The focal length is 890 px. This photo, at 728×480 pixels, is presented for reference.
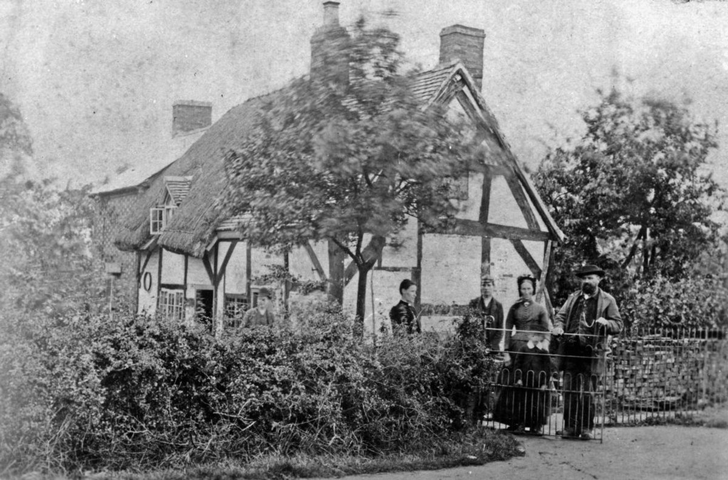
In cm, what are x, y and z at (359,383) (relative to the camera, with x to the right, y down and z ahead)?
(-4, 118, 740)

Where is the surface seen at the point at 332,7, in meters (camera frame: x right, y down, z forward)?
(-0.28, -2.05, 7.87)

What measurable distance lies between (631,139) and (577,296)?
1681 millimetres

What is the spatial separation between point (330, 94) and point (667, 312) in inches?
161

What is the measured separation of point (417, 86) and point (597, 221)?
2458mm

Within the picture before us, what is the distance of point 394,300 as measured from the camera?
27.0ft

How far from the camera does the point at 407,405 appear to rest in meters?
7.75

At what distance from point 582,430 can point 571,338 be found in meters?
0.87

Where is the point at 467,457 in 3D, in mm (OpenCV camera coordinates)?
(860, 1806, 7434)

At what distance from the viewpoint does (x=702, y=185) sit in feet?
28.9

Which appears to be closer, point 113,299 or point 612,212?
point 113,299

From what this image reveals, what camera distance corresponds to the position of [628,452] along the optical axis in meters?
7.94

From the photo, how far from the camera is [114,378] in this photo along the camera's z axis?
6.51 meters

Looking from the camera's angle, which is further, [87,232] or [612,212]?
[612,212]

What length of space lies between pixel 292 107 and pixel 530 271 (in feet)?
9.65

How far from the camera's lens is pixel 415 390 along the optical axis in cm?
785

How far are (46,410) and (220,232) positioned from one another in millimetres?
2218

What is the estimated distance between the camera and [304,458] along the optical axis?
6.89 meters

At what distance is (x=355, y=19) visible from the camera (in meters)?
7.86

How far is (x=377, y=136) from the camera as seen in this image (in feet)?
25.6
